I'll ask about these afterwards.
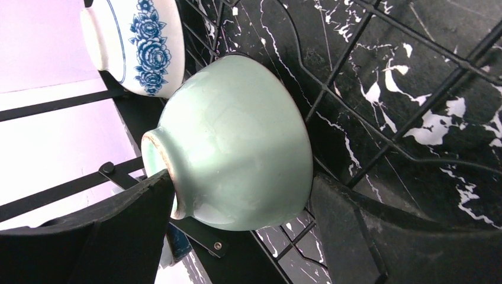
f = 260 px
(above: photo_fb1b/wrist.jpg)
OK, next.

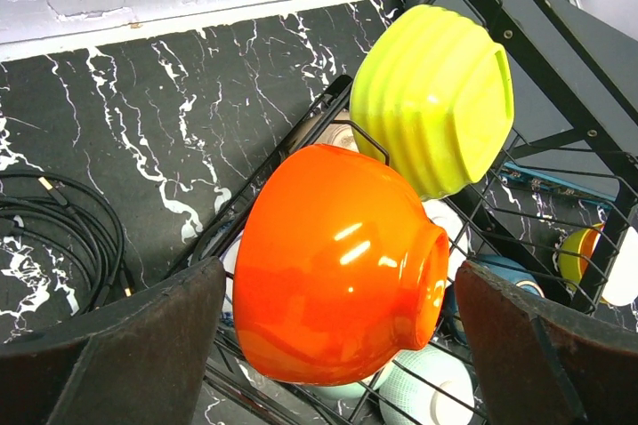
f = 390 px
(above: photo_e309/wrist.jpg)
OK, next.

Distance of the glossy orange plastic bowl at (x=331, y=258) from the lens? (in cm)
13.2 cm

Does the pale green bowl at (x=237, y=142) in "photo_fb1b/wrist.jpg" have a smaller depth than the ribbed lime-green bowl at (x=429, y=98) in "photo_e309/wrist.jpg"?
yes

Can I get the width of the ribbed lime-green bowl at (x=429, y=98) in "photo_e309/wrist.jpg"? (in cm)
9.2 cm

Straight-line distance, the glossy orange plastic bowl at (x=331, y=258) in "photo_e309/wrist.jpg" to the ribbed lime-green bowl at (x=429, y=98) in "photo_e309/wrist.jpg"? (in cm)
9.3 cm

